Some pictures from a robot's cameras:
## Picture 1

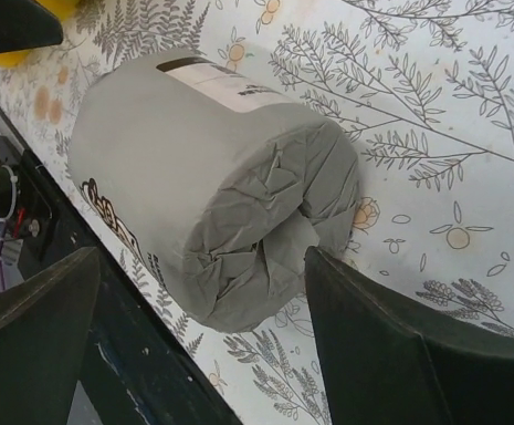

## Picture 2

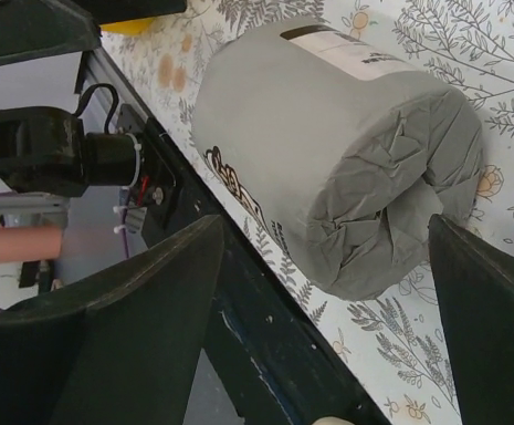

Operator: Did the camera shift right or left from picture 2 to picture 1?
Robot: right
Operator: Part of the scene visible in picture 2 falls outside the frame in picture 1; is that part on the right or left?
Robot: left
